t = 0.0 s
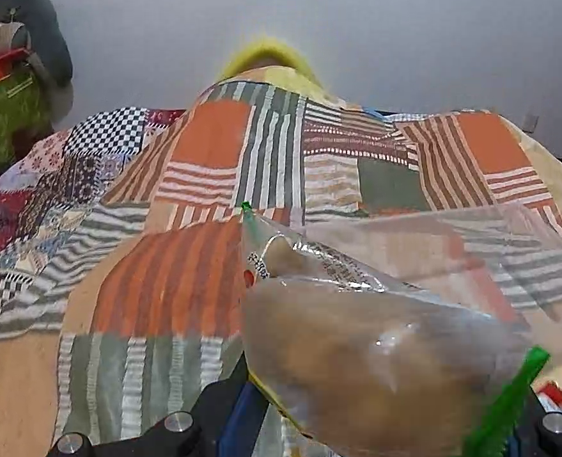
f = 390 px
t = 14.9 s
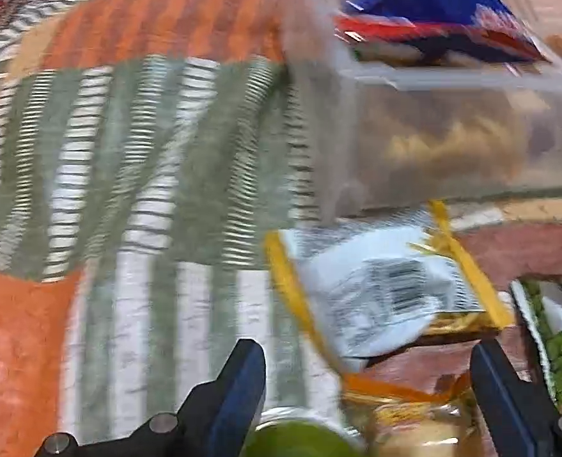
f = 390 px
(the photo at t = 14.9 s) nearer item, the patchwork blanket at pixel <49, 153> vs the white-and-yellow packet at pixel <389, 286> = The white-and-yellow packet.
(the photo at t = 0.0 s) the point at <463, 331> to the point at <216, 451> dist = 2.2 in.
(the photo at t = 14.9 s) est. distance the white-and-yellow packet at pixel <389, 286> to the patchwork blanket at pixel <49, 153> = 7.3 in.
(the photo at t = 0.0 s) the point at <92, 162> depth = 35.6 in.
